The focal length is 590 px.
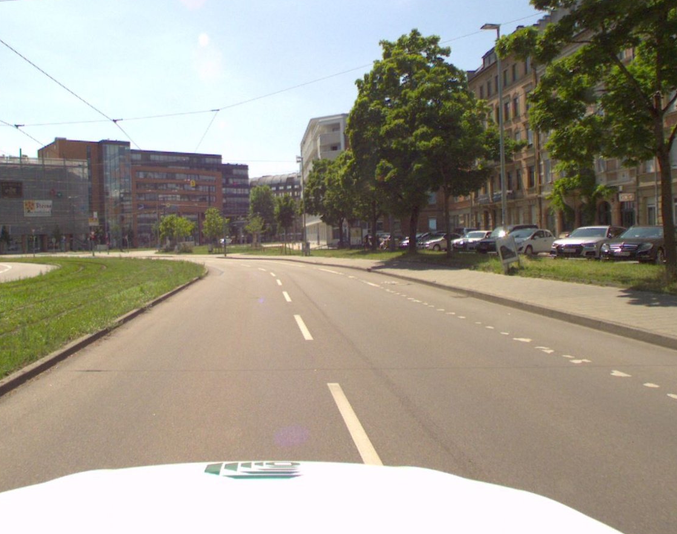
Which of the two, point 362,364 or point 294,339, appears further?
point 294,339

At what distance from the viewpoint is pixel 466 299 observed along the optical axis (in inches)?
643

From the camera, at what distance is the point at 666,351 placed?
8974 mm

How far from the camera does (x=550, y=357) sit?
27.6ft

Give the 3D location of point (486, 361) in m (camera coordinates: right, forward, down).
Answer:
(1.80, 8.03, 1.18)

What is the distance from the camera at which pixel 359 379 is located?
6752mm

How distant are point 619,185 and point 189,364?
43.5 metres

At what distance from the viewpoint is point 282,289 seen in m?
19.5

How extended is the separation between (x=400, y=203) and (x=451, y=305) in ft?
75.1

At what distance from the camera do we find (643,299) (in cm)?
1326

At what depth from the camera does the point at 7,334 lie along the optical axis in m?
9.30

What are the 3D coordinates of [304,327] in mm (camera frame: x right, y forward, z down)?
(-710, 10685, 1078)

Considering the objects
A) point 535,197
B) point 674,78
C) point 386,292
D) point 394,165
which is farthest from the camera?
point 535,197

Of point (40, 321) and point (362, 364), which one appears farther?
point (40, 321)

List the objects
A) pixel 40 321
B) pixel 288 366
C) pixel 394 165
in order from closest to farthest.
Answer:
pixel 288 366
pixel 40 321
pixel 394 165

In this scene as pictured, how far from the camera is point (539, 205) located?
56.0 meters

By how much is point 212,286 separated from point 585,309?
12888 millimetres

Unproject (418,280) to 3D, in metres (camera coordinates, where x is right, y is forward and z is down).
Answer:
(2.73, 22.45, 0.46)

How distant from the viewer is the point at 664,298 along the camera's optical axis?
13.4 m

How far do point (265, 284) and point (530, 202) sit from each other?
41.4m

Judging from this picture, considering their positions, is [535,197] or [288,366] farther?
[535,197]

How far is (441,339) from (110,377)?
205 inches

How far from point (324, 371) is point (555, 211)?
48.4 m
